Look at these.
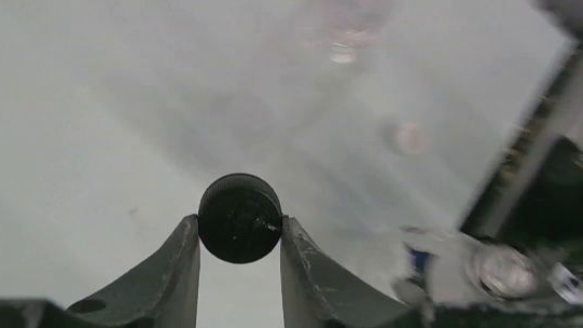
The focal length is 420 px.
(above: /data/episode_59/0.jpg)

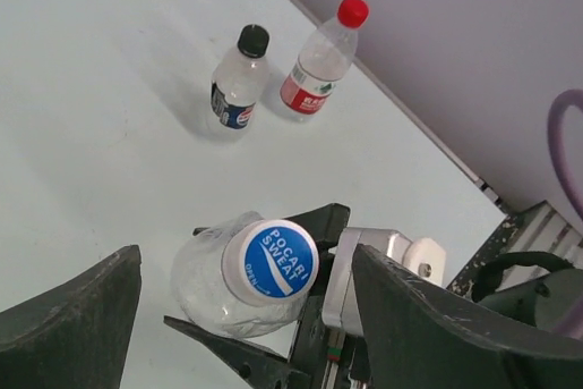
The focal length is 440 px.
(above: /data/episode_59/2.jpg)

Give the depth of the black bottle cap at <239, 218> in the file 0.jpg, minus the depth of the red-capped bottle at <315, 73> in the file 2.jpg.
-39.6cm
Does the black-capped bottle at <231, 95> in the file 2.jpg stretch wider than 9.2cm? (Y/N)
N
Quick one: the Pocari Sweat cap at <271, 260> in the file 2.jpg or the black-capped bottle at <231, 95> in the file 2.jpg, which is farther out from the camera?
The black-capped bottle
